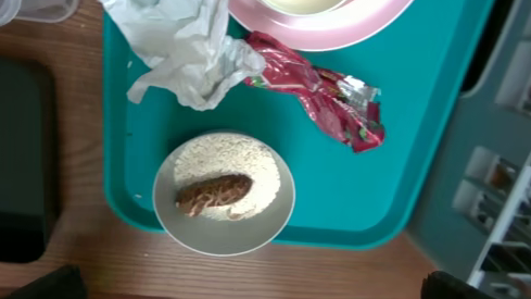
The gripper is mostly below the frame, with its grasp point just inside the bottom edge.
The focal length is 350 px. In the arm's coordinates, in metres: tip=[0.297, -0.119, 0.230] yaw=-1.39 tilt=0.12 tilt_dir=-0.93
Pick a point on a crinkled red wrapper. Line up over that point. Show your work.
Crinkled red wrapper: pixel (337, 98)
Spot straight below the gripper: (224, 94)
Error right in the picture ≈ 0.090 m
Error up in the picture ≈ 0.004 m
Picture right, in the arm's axes = (cos(yaw), sin(yaw)) = (cos(-1.39), sin(-1.39)) = (0.180, -0.984)
Picture up, in the arm's axes = (-sin(yaw), cos(yaw)) = (0.984, 0.180)
Move = error right × picture right + error up × picture up = 0.090 × (0.180, -0.984) + 0.004 × (0.984, 0.180) = (0.020, -0.088) m
New position = tip + move = (0.297, -0.119) + (0.020, -0.088) = (0.317, -0.207) m
Length of the move = √(0.020² + (-0.088)²) = 0.090 m
Lined up to begin with (within 0.02 m)? 0.090 ≥ 0.02, so no
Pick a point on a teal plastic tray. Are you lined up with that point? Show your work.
Teal plastic tray: pixel (358, 188)
Spot straight below the gripper: (224, 94)
Error right in the picture ≈ 0.135 m
Error up in the picture ≈ -0.098 m
Picture right, in the arm's axes = (cos(yaw), sin(yaw)) = (cos(-1.39), sin(-1.39)) = (0.180, -0.984)
Picture up, in the arm's axes = (-sin(yaw), cos(yaw)) = (0.984, 0.180)
Move = error right × picture right + error up × picture up = 0.135 × (0.180, -0.984) + (-0.098) × (0.984, 0.180) = (-0.072, -0.150) m
New position = tip + move = (0.297, -0.119) + (-0.072, -0.150) = (0.225, -0.269) m
Length of the move = √((-0.072)² + (-0.150)²) = 0.166 m
Lined up (within 0.02 m)? 0.166 ≥ 0.02, so no
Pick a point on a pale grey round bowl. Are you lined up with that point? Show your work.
Pale grey round bowl: pixel (216, 237)
Spot straight below the gripper: (224, 94)
Error right in the picture ≈ -0.011 m
Error up in the picture ≈ -0.129 m
Picture right, in the arm's axes = (cos(yaw), sin(yaw)) = (cos(-1.39), sin(-1.39)) = (0.180, -0.984)
Picture up, in the arm's axes = (-sin(yaw), cos(yaw)) = (0.984, 0.180)
Move = error right × picture right + error up × picture up = -0.011 × (0.180, -0.984) + (-0.129) × (0.984, 0.180) = (-0.129, -0.012) m
New position = tip + move = (0.297, -0.119) + (-0.129, -0.012) = (0.168, -0.131) m
Length of the move = √((-0.129)² + (-0.012)²) = 0.130 m
Lined up (within 0.02 m)? 0.130 ≥ 0.02, so no
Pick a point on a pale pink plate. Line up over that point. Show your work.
Pale pink plate: pixel (327, 30)
Spot straight below the gripper: (224, 94)
Error right in the picture ≈ 0.082 m
Error up in the picture ≈ 0.054 m
Picture right, in the arm's axes = (cos(yaw), sin(yaw)) = (cos(-1.39), sin(-1.39)) = (0.180, -0.984)
Picture up, in the arm's axes = (-sin(yaw), cos(yaw)) = (0.984, 0.180)
Move = error right × picture right + error up × picture up = 0.082 × (0.180, -0.984) + 0.054 × (0.984, 0.180) = (0.068, -0.071) m
New position = tip + move = (0.297, -0.119) + (0.068, -0.071) = (0.365, -0.190) m
Length of the move = √(0.068² + (-0.071)²) = 0.098 m
Lined up to begin with (within 0.02 m)? 0.098 ≥ 0.02, so no
